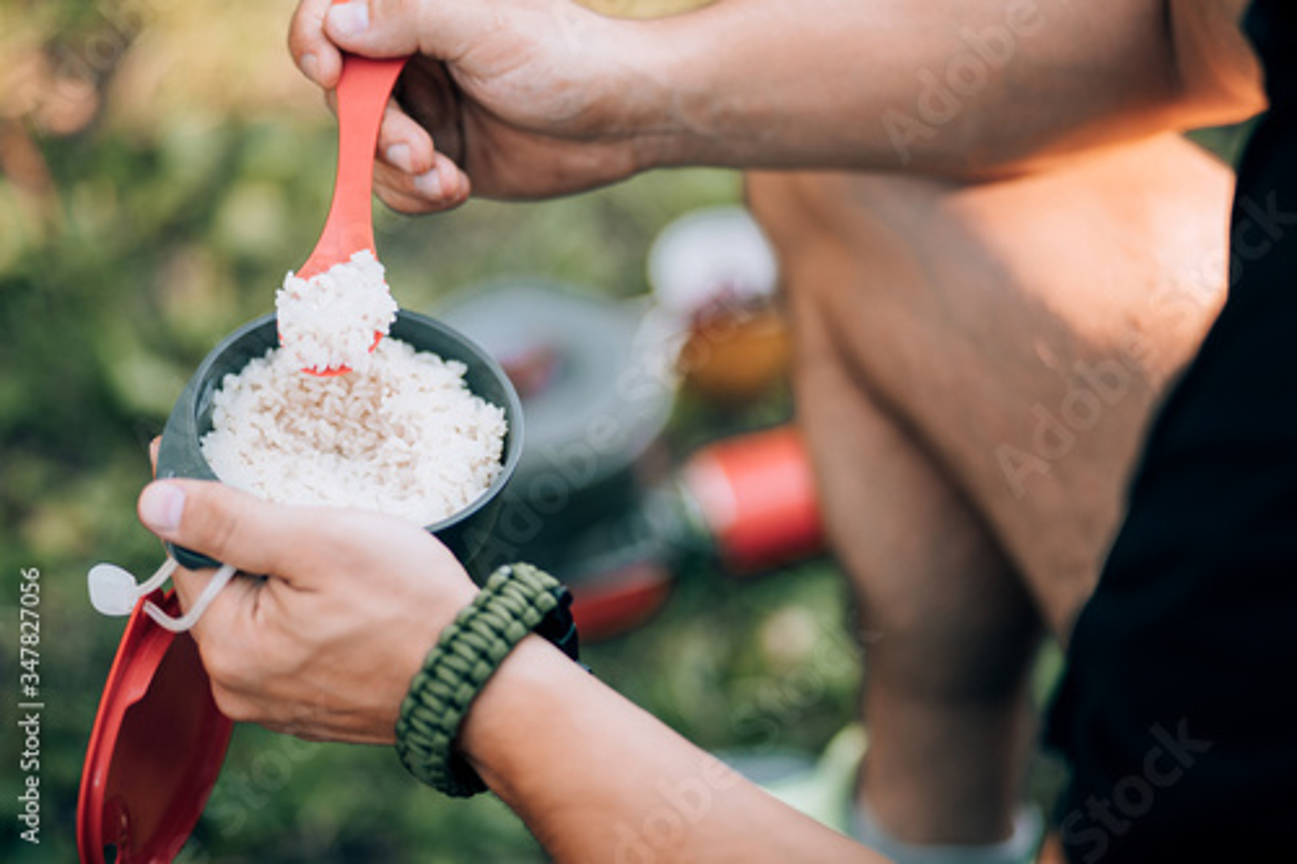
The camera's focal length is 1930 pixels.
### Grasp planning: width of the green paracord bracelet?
2.0 centimeters

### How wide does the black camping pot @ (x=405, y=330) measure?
11.6 centimeters

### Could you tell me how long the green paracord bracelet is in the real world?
7.4 centimeters

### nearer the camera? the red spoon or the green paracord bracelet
the green paracord bracelet

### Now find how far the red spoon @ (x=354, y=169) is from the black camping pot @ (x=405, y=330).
6.4 centimeters

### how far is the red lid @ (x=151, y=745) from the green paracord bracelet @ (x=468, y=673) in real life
13.3 centimeters

